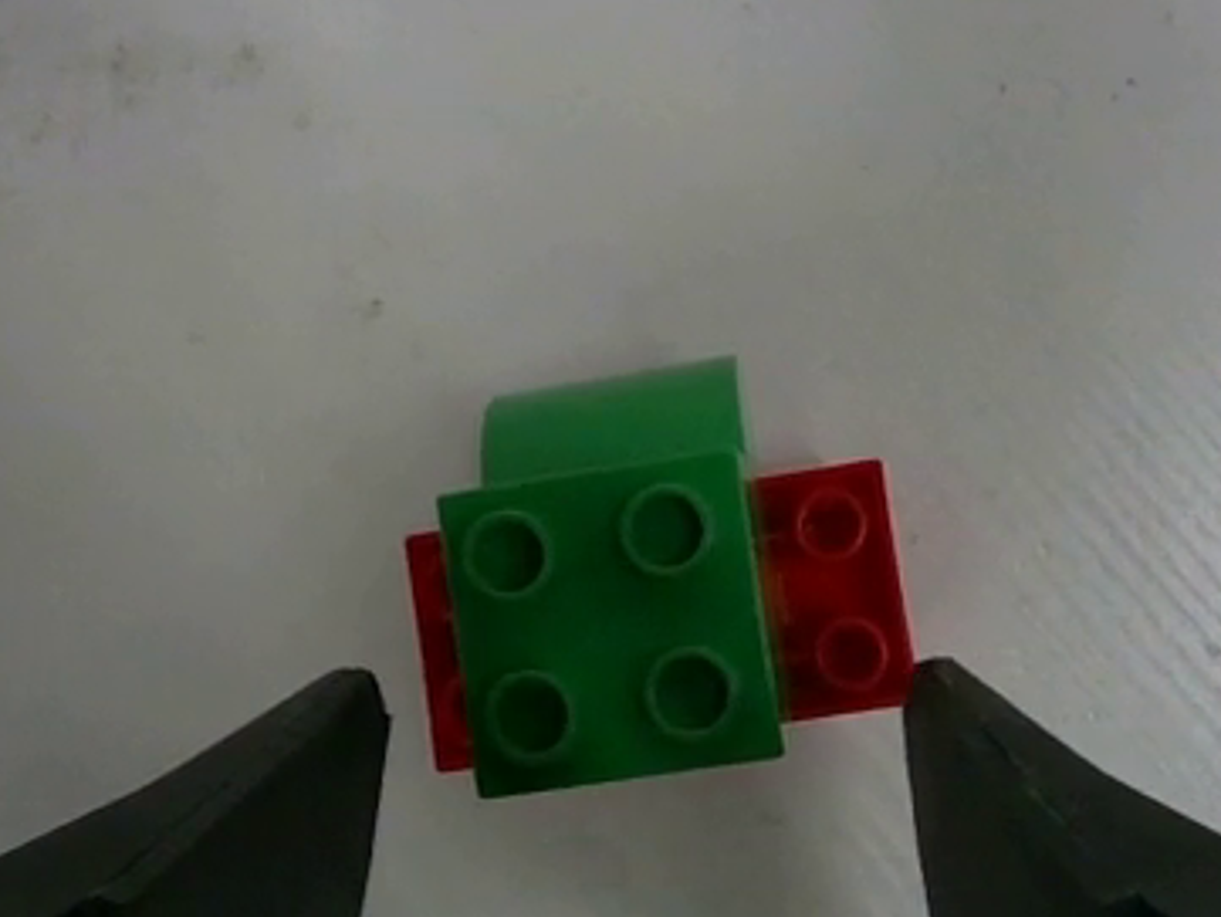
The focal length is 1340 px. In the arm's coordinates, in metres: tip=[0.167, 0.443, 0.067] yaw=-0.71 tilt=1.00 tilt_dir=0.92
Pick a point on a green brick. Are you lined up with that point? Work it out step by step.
Green brick: pixel (603, 587)
Where the gripper would land if lowered vertically: (642, 693)
Offset right in the image ~ -0.002 m
Offset up in the image ~ 0.010 m
Image right, in the arm's axes = (cos(yaw), sin(yaw)) = (cos(-0.71), sin(-0.71)) = (0.758, -0.652)
Image up, in the arm's axes = (-sin(yaw), cos(yaw)) = (0.652, 0.758)
Move = offset right * image right + offset up * image up = -0.002 * (0.758, -0.652) + 0.010 * (0.652, 0.758) = (0.005, 0.009) m
Goal = tip + move = (0.167, 0.443) + (0.005, 0.009) = (0.172, 0.452) m
Length of the move = sqrt(0.005**2 + 0.009**2) = 0.010 m
Lined up (within 0.02 m)? 0.010 < 0.02, so yes
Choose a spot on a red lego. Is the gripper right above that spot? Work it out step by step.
Red lego: pixel (830, 553)
Where the gripper would land if lowered vertically: (642, 693)
Offset right in the image ~ 0.021 m
Offset up in the image ~ 0.017 m
Image right, in the arm's axes = (cos(yaw), sin(yaw)) = (cos(-0.71), sin(-0.71)) = (0.758, -0.652)
Image up, in the arm's axes = (-sin(yaw), cos(yaw)) = (0.652, 0.758)
Move = offset right * image right + offset up * image up = 0.021 * (0.758, -0.652) + 0.017 * (0.652, 0.758) = (0.027, -0.001) m
Goal = tip + move = (0.167, 0.443) + (0.027, -0.001) = (0.194, 0.442) m
Length of the move = sqrt(0.027**2 + (-0.001)**2) = 0.027 m
Lined up (within 0.02 m)? 0.027 >= 0.02, so no
